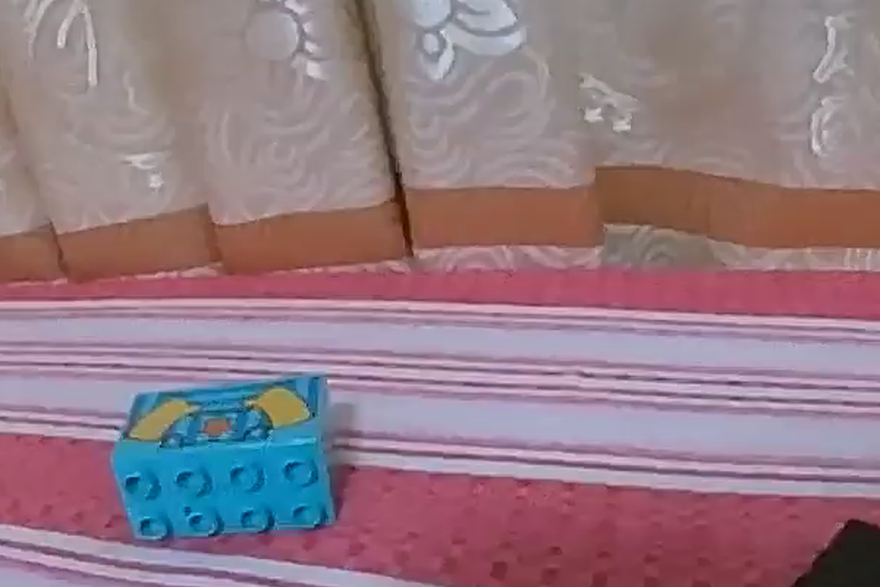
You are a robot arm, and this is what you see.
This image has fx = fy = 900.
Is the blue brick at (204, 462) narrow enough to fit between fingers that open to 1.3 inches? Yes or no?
No
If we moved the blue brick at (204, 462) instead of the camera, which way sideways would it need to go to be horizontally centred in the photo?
Right
